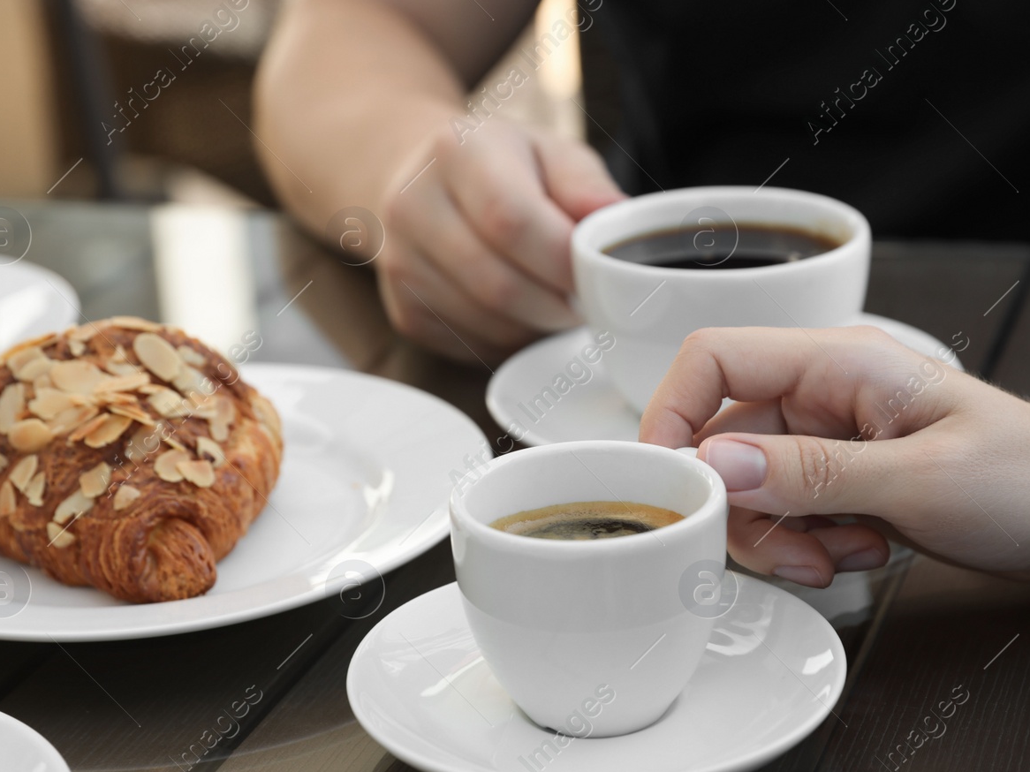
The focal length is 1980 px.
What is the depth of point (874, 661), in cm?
51.5
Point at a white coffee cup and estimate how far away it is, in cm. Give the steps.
Position in the image: (715, 290)
Edge pixels: (580, 301), (868, 245)
Size in pixels = √((868 − 580)² + (301 − 245)²) = 293 px
Actual size ≈ 9.4 cm
Distance = focal length × actual size ÷ size in pixels = 1980 × 9.4 ÷ 293 = 63.5 cm
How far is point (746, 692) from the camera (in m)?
0.48
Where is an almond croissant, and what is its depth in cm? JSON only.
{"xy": [109, 459], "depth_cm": 56.7}
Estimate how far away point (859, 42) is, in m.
0.87
